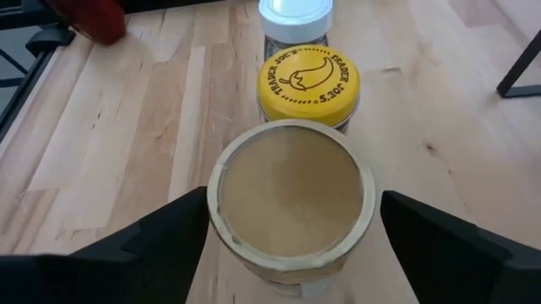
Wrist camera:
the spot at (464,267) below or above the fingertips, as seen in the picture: below
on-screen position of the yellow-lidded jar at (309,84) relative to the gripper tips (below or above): above
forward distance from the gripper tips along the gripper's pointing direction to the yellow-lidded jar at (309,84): 3.1 cm
